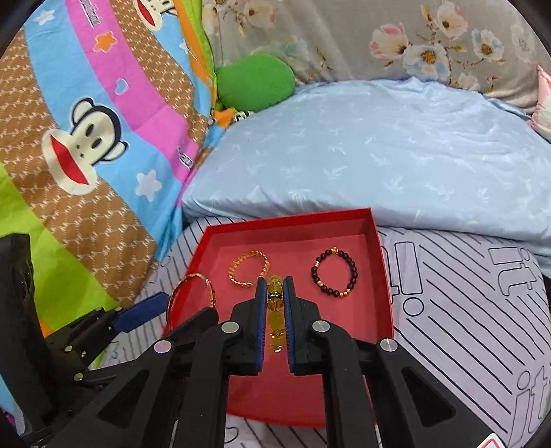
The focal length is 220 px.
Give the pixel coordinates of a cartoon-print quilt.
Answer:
(80,152)

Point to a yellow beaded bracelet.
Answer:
[275, 322]

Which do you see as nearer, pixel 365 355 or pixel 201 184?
pixel 365 355

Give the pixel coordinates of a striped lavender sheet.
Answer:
[462,311]

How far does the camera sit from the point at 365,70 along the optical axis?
715 millimetres

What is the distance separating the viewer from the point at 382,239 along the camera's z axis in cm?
27.1

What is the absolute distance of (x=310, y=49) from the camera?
2.331 feet

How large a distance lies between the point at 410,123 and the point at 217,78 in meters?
0.738

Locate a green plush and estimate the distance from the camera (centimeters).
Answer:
(255, 82), 74.7 centimeters

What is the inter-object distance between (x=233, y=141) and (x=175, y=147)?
0.639 feet

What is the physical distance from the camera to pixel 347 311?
0.718 feet

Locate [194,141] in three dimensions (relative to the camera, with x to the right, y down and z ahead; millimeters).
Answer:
(-209, -215, 511)

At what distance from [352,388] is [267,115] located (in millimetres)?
793

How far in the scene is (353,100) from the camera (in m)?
0.630

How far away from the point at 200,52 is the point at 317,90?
48.9cm

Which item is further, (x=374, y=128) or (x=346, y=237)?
(x=374, y=128)

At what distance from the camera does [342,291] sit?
23.8 cm

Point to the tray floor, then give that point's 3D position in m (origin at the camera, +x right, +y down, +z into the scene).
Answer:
(349,315), at (0.081, 0.099, 0.215)

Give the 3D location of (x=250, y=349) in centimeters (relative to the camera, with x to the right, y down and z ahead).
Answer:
(-0.9, 4.3, 6.7)

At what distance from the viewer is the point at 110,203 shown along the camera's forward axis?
30.8 cm

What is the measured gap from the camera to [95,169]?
0.303 m

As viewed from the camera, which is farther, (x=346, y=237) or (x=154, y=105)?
(x=154, y=105)
